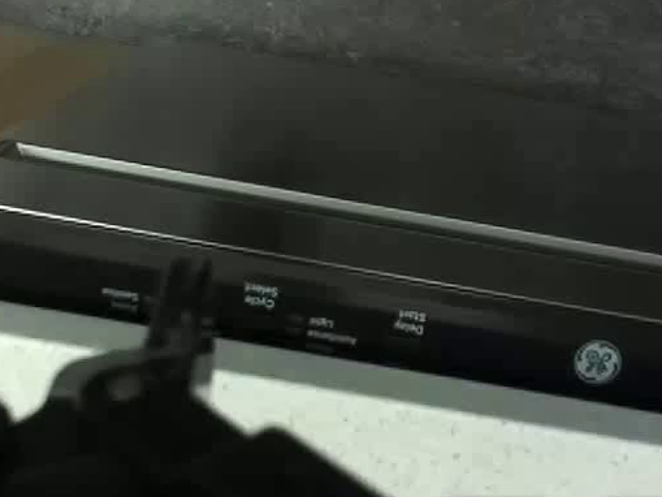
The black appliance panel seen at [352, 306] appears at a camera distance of 17 inches.
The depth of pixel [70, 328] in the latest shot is 15 inches.
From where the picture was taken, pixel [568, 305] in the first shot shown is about 17 inches away.
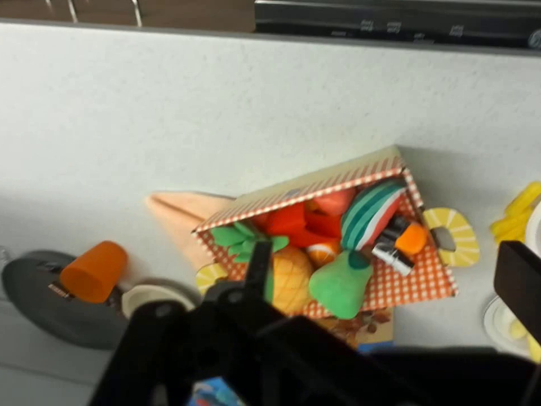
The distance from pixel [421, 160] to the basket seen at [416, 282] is 6 inches.
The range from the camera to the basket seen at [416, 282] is 19 inches.
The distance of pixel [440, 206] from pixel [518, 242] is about 15 inches.
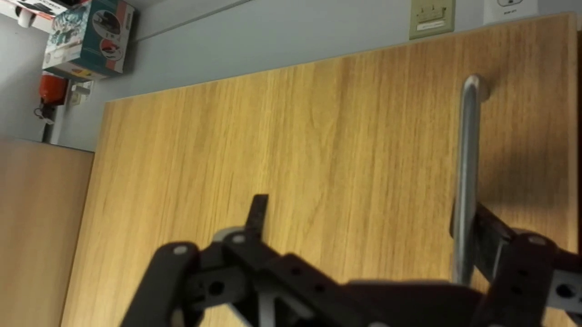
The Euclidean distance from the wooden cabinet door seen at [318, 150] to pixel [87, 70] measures 47 inches.
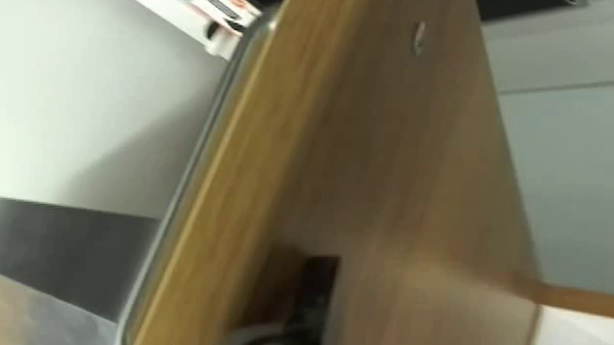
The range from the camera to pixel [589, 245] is 38 inches.
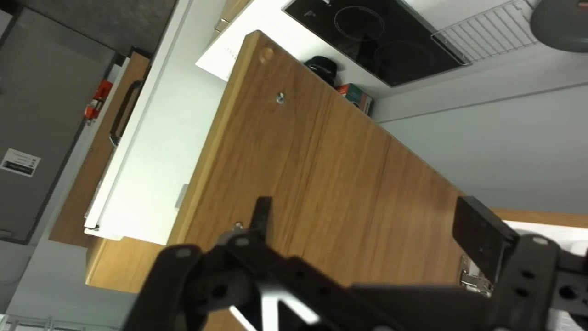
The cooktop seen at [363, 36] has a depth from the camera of 41 inches.
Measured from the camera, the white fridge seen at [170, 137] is 65 inches away.
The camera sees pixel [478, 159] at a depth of 38 inches.
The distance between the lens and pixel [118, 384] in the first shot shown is 5 inches.
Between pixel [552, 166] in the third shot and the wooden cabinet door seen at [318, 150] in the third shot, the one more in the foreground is pixel [552, 166] in the third shot.
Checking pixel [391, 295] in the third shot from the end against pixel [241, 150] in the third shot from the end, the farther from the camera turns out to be pixel [241, 150] in the third shot from the end.
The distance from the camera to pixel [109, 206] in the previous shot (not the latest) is 68 inches.
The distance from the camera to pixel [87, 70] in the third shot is 44 inches.
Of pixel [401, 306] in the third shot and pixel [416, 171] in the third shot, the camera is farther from pixel [416, 171] in the third shot.
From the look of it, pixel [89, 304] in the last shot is 142 inches from the camera.
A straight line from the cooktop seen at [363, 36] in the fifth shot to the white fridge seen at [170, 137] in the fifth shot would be 41 inches long.
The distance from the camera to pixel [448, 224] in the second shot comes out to 19 inches.
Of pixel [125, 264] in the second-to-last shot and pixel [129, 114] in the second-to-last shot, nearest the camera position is pixel [125, 264] in the second-to-last shot.
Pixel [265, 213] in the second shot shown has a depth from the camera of 20 inches.
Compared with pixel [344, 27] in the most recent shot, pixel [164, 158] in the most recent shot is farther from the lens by 24 inches.
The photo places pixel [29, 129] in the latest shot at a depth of 160 inches.
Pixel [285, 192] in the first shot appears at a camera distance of 20 inches.
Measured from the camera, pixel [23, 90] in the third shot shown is 55 inches away.
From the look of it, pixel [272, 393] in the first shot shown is 15 inches from the camera.
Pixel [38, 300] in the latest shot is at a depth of 138 inches.
